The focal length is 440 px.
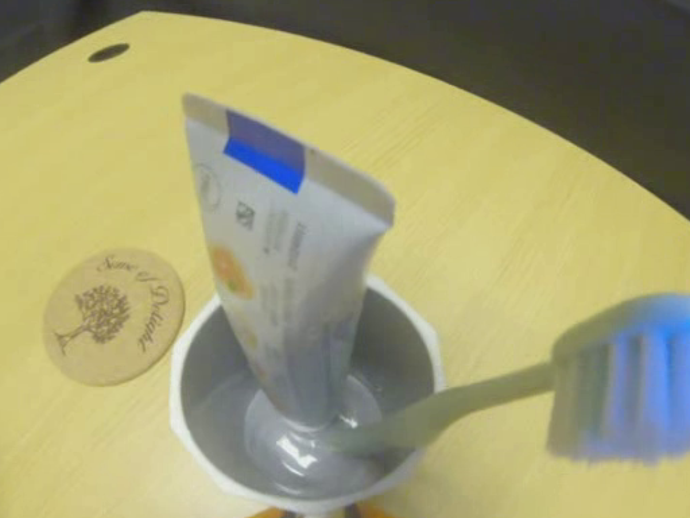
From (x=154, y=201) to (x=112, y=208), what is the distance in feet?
0.109

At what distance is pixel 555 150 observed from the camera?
14.00 inches

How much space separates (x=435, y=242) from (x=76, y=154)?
312 millimetres

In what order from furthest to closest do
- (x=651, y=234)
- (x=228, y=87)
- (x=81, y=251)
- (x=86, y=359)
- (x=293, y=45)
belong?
1. (x=293, y=45)
2. (x=228, y=87)
3. (x=651, y=234)
4. (x=81, y=251)
5. (x=86, y=359)

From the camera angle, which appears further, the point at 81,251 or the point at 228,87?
the point at 228,87

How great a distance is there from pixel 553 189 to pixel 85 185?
0.372 meters

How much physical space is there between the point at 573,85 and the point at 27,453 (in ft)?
1.732

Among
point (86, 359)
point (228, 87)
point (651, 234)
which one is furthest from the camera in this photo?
point (228, 87)

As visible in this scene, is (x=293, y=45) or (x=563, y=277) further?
(x=293, y=45)

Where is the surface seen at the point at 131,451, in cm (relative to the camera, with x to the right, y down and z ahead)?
(-11.0, 10.9, 18.1)

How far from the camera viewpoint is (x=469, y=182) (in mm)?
315

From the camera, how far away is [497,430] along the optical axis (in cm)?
19.9

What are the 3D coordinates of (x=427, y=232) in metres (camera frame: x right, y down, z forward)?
(0.054, -0.020, 0.281)

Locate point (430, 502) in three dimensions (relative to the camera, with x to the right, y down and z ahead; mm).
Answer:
(44, 131, 174)

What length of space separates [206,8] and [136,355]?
0.619 m

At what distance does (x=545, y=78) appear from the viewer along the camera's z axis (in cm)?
35.1

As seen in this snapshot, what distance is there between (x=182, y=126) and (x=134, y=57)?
22.3 cm

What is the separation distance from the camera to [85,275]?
245 millimetres

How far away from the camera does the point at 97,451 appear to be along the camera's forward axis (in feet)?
0.587

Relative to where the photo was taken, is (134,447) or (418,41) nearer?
(134,447)

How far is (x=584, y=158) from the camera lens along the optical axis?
1.159 feet

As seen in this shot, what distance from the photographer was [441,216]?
29.1 cm

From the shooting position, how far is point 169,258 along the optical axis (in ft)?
0.840
